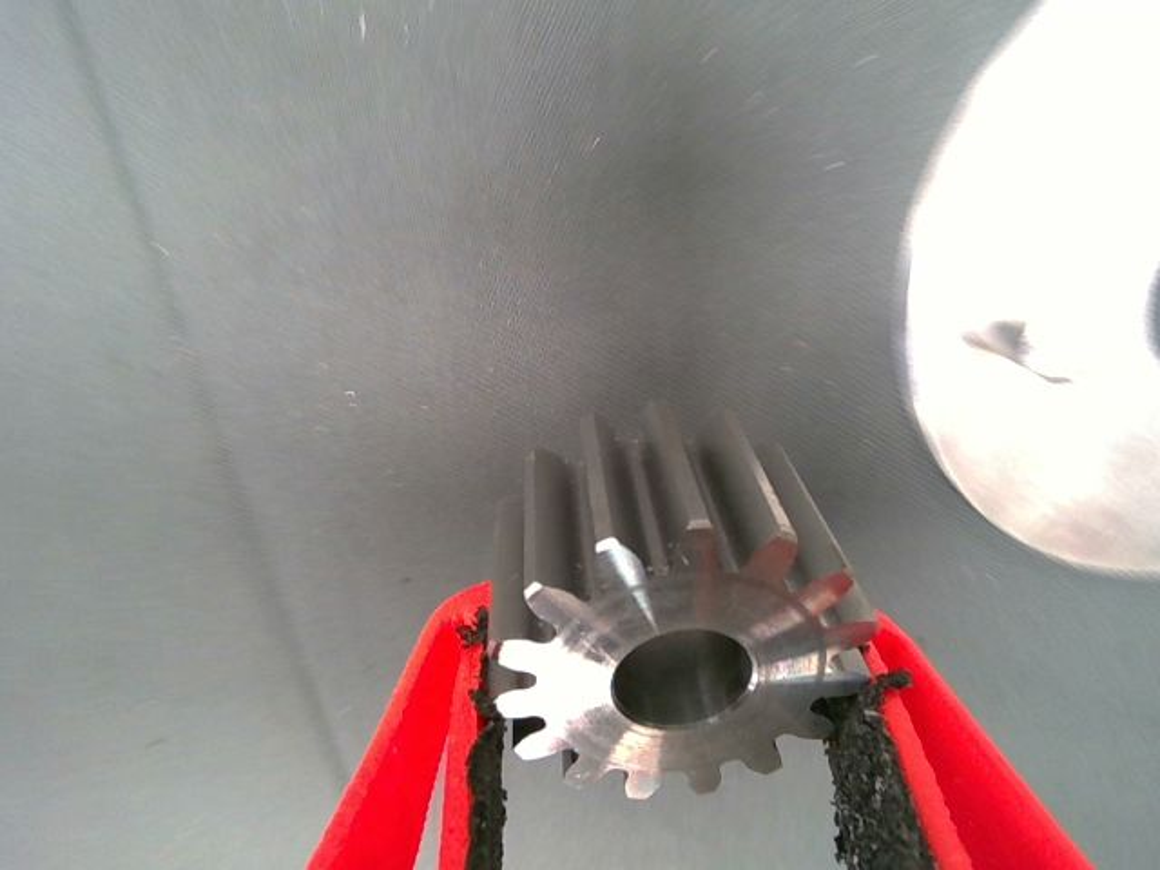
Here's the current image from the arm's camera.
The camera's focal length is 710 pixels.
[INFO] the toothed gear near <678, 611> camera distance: 7 cm
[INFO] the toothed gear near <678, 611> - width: 4 cm
